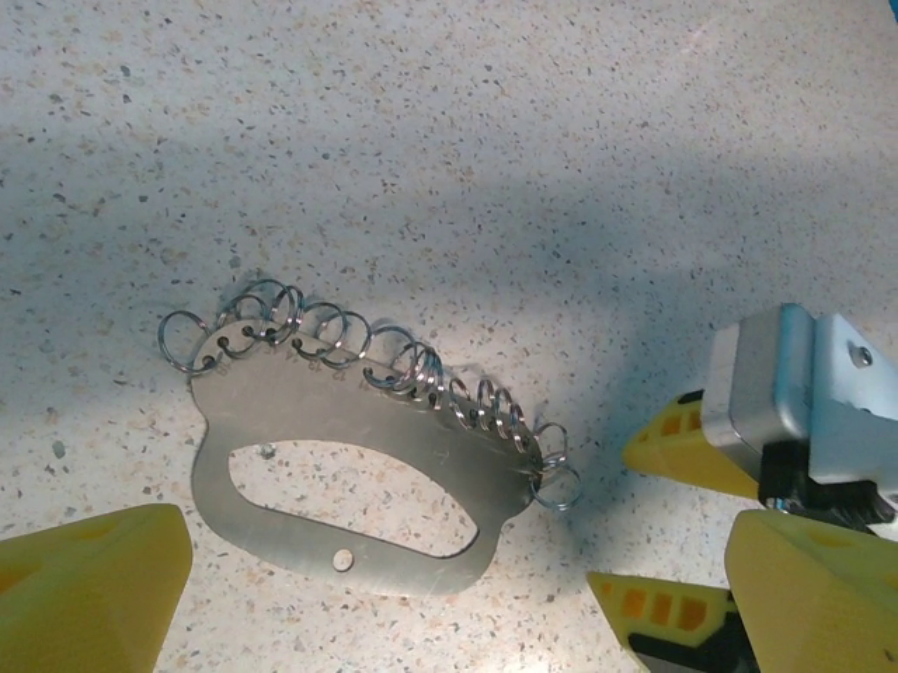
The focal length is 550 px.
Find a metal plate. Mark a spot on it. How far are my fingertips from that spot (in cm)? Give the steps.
Where the fingertips would meet: pixel (456, 536), depth ≈ 9.3 cm
Metal plate: pixel (272, 396), depth ≈ 20.4 cm
Forward = object depth − fingertip depth = 20.4 − 9.3 = 11.1 cm
Right of the fingertips ≈ -6.7 cm
Down from the fingertips ≈ -1.2 cm
Total distance = √(forward² + right² + down²) = √(11.1² + (-6.7)² + (-1.2)²) = 13.0 cm
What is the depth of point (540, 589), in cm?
23.5
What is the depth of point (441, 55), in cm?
27.5
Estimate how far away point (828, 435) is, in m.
0.129
